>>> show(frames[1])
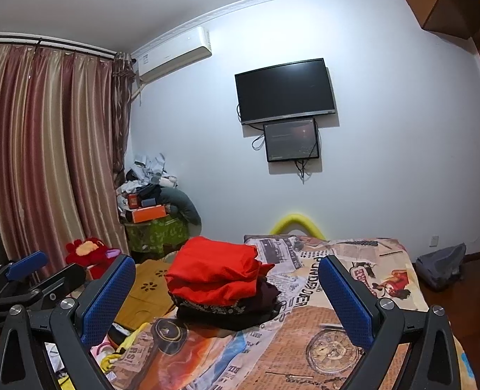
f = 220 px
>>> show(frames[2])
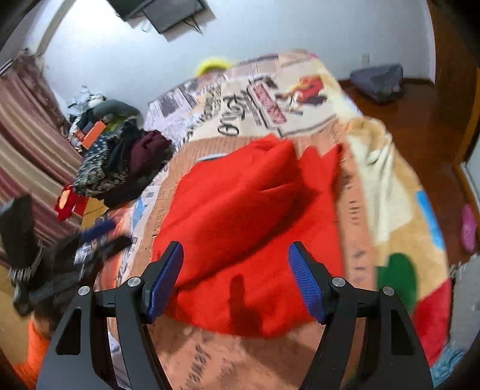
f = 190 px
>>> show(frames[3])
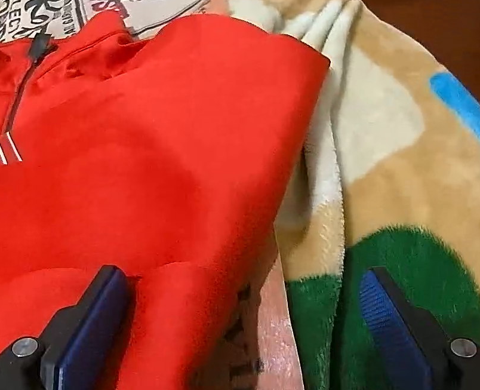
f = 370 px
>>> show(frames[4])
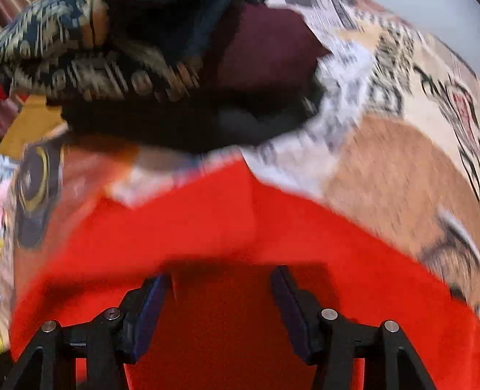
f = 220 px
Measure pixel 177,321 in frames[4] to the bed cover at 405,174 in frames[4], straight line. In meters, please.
0.19
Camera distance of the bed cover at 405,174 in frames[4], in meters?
0.14
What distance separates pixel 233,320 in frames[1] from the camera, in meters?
0.51
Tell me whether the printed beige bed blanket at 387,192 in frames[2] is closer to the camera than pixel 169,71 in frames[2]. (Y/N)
Y
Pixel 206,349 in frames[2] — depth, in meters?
0.16
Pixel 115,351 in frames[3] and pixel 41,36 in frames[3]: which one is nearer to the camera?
pixel 115,351 in frames[3]
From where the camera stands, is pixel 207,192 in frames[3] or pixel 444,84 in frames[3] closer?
pixel 207,192 in frames[3]
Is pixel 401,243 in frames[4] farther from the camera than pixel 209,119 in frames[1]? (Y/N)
N
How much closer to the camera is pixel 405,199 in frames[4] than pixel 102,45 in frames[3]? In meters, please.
0.15
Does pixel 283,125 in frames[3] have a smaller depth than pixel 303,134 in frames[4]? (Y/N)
Y
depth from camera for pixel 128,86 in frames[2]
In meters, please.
1.27
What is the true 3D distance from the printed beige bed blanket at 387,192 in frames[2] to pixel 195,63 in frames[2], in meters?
1.50
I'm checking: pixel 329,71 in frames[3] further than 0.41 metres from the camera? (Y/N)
N
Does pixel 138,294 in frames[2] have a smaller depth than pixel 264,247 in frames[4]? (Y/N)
Y
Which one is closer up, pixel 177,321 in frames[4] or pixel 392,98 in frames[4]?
pixel 177,321 in frames[4]
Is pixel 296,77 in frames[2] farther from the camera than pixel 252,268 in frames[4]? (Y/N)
Y
